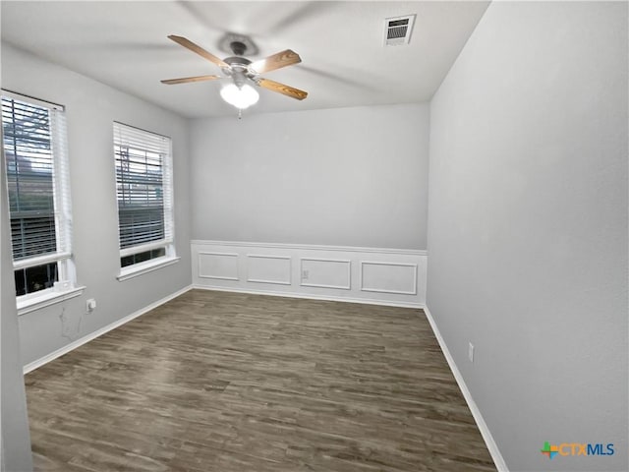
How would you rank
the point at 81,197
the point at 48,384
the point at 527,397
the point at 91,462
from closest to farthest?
the point at 527,397, the point at 91,462, the point at 48,384, the point at 81,197

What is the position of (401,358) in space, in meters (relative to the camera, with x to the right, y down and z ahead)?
(0.81, 1.14, 2.78)

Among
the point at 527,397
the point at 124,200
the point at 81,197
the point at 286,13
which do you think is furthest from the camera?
the point at 124,200

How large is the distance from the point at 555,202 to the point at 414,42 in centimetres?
181

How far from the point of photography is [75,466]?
1640mm

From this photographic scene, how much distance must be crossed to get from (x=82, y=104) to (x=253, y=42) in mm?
1966

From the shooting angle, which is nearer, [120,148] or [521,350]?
[521,350]

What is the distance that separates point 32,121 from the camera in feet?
8.56

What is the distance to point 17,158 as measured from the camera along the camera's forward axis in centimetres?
250

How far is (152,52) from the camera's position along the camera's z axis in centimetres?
251

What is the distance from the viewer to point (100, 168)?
3.24 m

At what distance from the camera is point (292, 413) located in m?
2.05

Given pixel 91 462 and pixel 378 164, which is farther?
pixel 378 164

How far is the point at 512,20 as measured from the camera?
1.56 metres

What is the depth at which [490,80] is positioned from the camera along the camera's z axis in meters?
1.84

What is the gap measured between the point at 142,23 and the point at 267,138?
2407 mm

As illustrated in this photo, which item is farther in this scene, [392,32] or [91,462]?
[392,32]

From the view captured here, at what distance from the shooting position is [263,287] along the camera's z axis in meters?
4.68

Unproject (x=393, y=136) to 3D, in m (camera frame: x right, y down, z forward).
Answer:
(1.06, -1.34, 4.02)

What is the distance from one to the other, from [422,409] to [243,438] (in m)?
1.21

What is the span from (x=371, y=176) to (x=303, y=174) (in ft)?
3.26

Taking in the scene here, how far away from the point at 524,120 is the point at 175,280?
14.9 feet

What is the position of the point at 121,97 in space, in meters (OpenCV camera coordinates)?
(-2.21, -1.58, 3.43)
